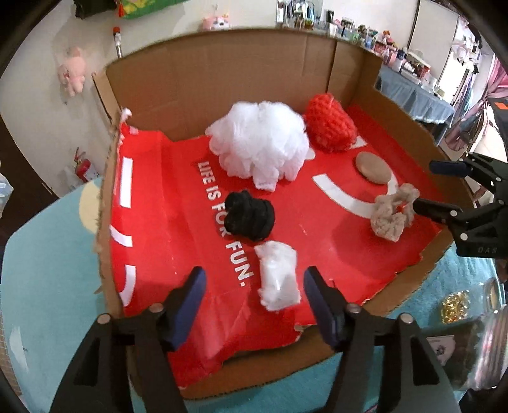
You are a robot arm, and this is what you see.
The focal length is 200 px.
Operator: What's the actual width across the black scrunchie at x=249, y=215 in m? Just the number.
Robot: 0.040
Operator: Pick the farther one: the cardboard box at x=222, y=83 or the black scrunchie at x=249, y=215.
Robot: cardboard box
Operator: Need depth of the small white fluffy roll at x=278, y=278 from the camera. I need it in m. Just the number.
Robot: 0.130
